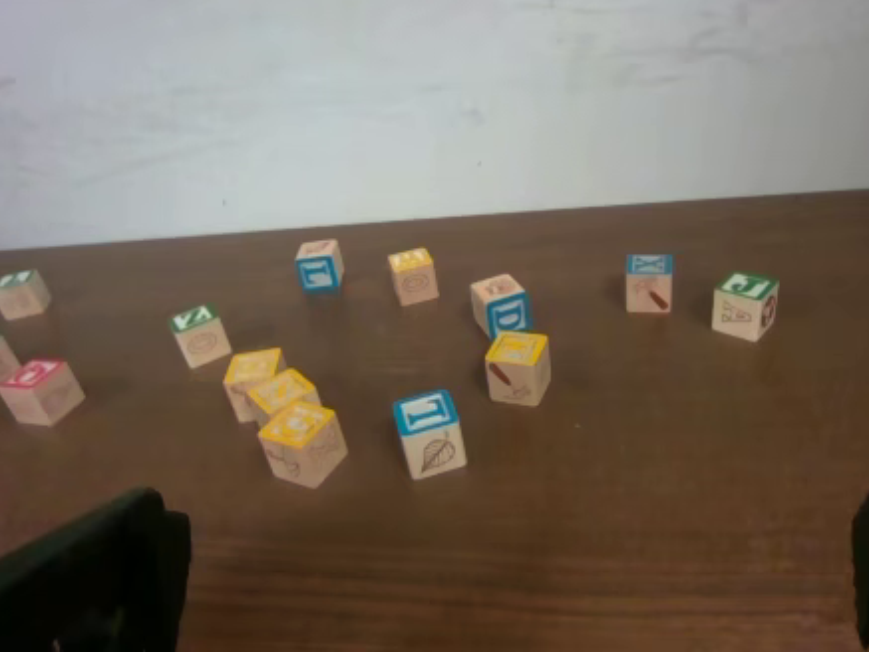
Relative to the jaws, the side-to-side position of the block at x=428, y=430 is 1.2 inches left.
The left/right displacement of the cube at x=746, y=293 relative to the tool tip is 6.4 inches right.
Along where the gripper points, the separation between its tips and the block at x=428, y=430 is 7.8 inches.
